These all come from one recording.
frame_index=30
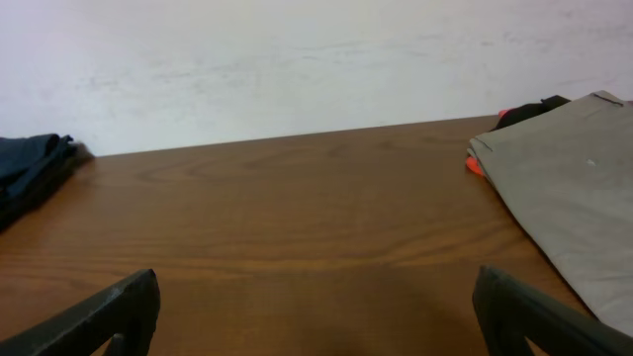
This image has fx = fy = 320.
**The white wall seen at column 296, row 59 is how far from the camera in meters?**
0.546 metres

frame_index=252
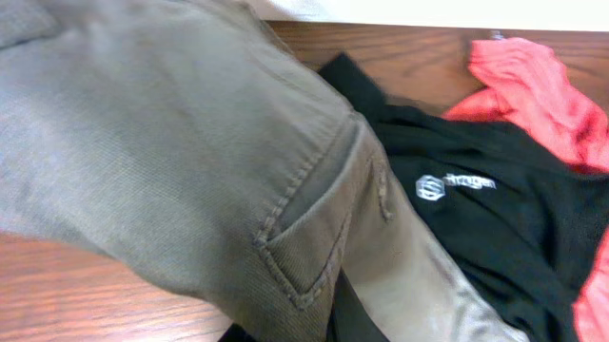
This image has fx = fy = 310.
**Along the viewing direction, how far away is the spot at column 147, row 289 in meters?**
0.250 metres

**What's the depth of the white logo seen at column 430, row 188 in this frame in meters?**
0.295 metres

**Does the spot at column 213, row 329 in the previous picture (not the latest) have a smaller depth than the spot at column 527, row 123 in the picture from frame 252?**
yes

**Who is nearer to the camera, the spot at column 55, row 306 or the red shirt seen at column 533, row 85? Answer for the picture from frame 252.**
the spot at column 55, row 306

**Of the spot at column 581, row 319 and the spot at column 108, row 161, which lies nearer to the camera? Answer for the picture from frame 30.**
the spot at column 581, row 319

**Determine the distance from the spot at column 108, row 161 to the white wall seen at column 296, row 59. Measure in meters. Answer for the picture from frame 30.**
0.415 metres

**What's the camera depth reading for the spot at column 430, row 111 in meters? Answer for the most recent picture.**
0.331 metres

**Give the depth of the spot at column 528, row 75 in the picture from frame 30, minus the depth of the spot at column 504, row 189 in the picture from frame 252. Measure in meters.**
0.255 metres

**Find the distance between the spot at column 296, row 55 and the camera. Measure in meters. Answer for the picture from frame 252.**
0.313 metres

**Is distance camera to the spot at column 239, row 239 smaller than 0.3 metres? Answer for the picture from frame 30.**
no

